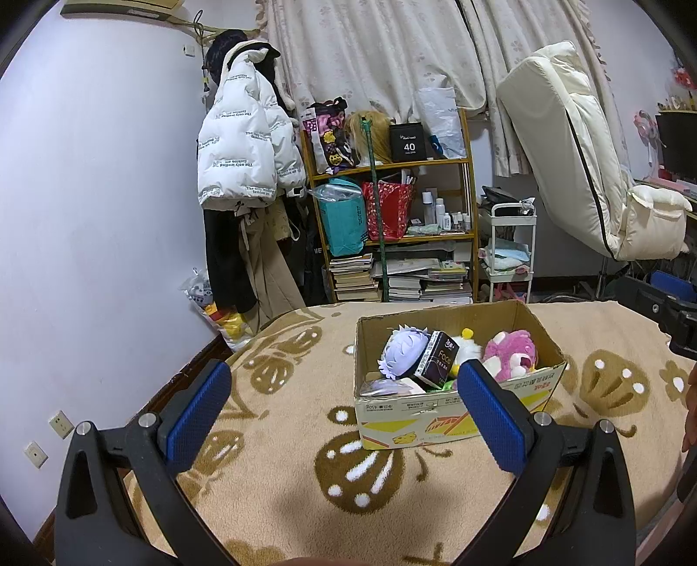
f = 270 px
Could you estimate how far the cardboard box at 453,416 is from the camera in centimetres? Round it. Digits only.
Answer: 25
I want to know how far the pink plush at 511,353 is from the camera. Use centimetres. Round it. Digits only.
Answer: 25
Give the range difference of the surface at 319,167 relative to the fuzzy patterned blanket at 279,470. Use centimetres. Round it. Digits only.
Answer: 81
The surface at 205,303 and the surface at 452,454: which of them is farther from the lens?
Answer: surface at 205,303
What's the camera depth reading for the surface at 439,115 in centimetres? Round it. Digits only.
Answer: 90
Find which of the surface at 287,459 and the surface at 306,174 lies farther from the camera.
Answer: surface at 306,174
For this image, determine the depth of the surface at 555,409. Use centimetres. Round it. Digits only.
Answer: 26
